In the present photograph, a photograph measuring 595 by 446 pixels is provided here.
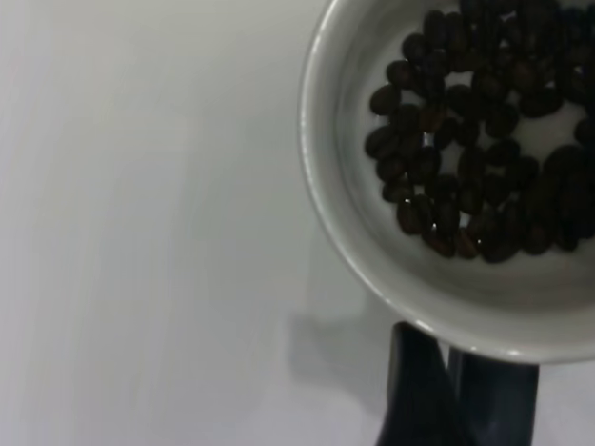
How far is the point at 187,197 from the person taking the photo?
22.9 cm

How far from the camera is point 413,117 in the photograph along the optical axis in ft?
0.617

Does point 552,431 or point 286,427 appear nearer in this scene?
point 552,431

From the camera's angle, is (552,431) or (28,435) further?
(28,435)

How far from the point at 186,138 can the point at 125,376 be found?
0.104m

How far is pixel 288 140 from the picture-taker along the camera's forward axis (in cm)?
21.6

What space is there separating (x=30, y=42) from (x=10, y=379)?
0.146 m

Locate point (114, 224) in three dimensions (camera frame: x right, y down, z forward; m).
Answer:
(-0.074, 0.001, 0.239)

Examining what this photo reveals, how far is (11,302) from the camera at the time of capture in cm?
25.7

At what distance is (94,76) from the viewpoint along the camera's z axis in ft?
0.766

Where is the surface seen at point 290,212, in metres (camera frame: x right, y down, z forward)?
(-0.003, -0.004, 0.220)

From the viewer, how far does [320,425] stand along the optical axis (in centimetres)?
22.6

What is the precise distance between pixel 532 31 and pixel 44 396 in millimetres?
240

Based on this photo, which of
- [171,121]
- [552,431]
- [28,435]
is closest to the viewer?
[552,431]

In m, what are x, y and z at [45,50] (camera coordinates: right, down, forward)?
(-0.101, -0.069, 0.238)

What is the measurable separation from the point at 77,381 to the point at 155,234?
0.249 ft

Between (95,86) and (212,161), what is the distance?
0.057 m

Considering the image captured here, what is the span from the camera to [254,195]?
0.732ft

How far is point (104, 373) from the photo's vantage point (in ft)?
0.816

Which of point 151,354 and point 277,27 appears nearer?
point 277,27

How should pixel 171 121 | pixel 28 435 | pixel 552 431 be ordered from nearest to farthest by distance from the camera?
pixel 552 431, pixel 171 121, pixel 28 435

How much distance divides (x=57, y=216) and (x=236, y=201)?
0.259 feet

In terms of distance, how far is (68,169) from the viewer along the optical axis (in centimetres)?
24.2
